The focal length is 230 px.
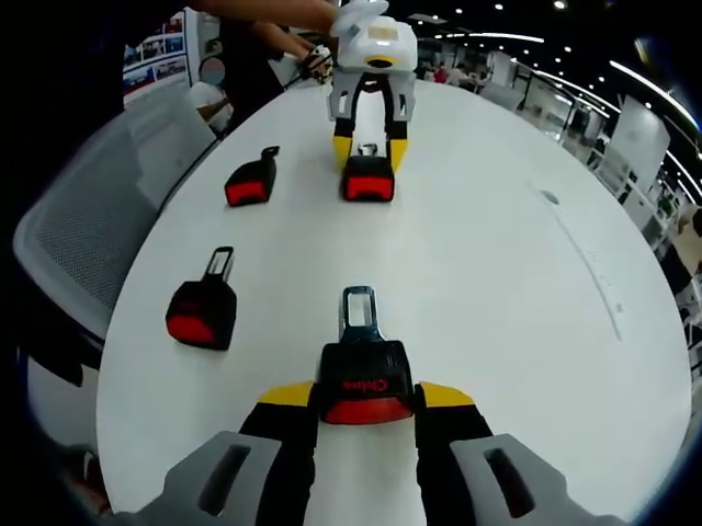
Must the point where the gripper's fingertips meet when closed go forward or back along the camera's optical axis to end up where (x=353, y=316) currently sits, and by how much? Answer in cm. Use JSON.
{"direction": "forward", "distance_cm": 4.0}

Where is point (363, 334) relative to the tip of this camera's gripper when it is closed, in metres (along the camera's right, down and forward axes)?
(-0.001, -0.022, 0.018)

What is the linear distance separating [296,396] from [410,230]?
180mm

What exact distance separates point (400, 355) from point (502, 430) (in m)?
0.104

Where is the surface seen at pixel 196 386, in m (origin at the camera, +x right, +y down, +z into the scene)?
(-0.120, 0.084, 0.126)

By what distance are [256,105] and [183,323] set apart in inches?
54.05

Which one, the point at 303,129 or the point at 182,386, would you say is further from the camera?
the point at 303,129

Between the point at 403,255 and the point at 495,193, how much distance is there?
0.641 ft

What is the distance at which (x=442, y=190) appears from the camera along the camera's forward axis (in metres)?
0.266

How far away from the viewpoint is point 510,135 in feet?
1.636

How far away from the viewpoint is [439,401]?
0.083 metres

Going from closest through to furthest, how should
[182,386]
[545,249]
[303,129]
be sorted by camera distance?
[182,386] → [545,249] → [303,129]

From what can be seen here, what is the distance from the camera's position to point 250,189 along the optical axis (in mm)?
222

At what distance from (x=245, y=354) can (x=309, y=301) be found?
0.063 m

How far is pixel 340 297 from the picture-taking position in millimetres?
176

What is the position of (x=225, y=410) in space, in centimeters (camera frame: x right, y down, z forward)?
(-9.2, 9.5, 11.9)

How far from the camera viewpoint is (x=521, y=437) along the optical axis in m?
0.108

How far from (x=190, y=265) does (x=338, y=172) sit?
0.208 metres

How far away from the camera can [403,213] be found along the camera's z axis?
235 millimetres

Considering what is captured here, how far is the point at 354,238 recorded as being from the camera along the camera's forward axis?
0.212 m

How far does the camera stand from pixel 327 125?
0.399 metres

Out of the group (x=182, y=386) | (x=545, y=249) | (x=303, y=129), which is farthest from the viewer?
(x=303, y=129)

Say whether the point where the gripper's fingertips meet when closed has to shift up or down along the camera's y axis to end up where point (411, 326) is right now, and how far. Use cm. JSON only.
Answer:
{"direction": "up", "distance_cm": 2.3}

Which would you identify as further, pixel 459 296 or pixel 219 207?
pixel 219 207

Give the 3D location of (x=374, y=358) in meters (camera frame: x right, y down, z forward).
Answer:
(0.008, 0.047, 0.120)

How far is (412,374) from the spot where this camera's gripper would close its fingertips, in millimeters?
36
